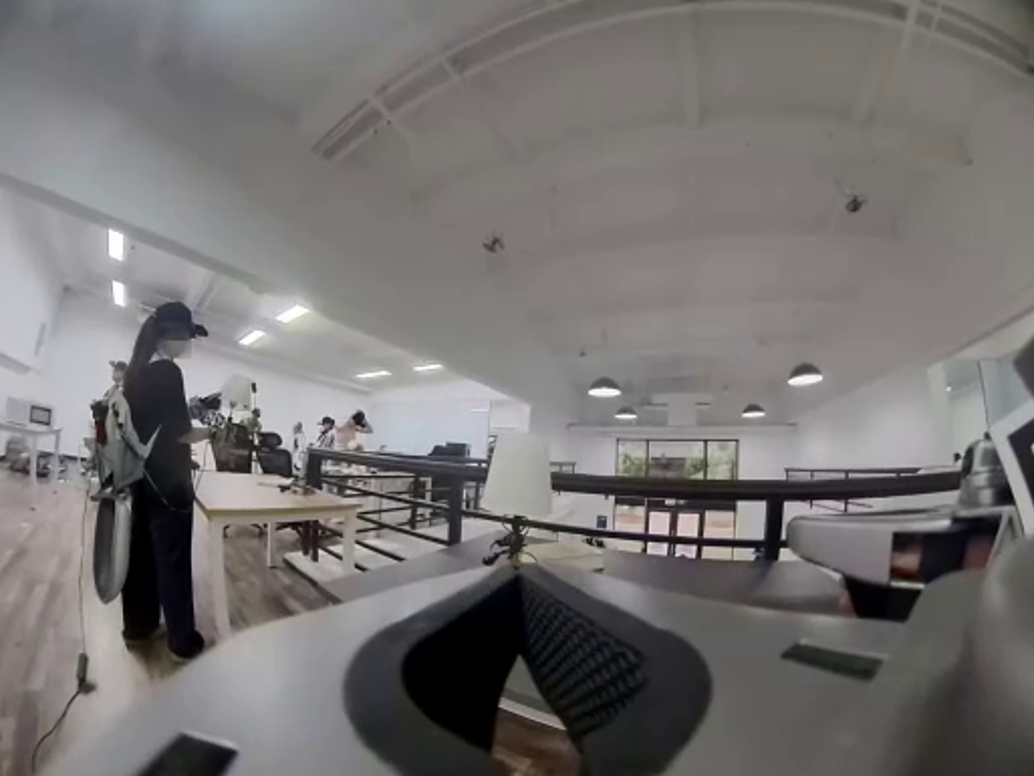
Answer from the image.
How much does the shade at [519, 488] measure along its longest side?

about 17.5cm

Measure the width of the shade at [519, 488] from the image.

about 12.5cm

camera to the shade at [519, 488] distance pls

about 61.9cm

